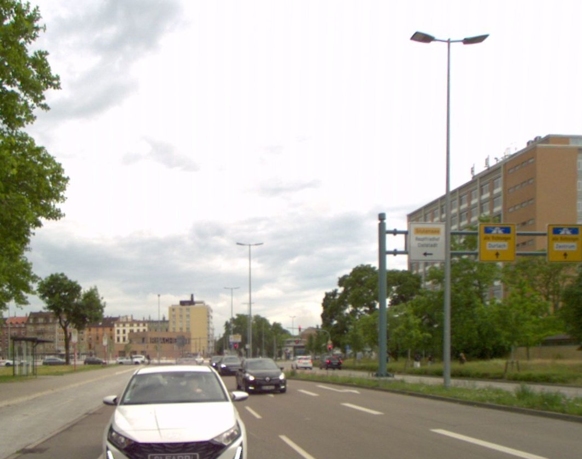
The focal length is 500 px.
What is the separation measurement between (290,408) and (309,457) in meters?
7.60

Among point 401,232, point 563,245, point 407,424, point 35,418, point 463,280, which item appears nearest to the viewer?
point 407,424

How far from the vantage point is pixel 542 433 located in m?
10.2

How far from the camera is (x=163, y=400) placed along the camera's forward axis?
7746mm

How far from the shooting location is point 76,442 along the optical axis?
29.2ft

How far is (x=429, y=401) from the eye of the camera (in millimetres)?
16428

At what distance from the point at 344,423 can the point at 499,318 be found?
23669 mm

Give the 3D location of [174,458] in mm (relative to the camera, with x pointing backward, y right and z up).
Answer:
(-4813, -1204, -2378)

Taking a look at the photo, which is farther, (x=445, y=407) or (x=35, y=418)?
(x=445, y=407)

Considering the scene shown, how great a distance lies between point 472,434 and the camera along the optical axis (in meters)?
10.2

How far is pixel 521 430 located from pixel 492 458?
317 centimetres

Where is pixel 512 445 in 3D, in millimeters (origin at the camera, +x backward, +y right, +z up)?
(-8867, 3720, -3701)

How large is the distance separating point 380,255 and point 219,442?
19541 mm

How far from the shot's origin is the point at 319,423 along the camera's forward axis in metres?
11.8

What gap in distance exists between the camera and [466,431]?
1040 cm

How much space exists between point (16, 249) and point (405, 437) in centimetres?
1909

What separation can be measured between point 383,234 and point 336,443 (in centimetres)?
1599

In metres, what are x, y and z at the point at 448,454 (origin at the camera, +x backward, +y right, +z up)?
(-8.14, 2.52, -3.61)

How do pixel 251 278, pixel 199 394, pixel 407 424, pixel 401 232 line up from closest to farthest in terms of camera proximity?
pixel 199 394
pixel 407 424
pixel 401 232
pixel 251 278

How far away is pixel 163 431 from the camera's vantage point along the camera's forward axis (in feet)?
17.2

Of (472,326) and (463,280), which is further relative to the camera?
(463,280)

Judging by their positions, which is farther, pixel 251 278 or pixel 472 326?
pixel 472 326

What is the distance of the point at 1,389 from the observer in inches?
773
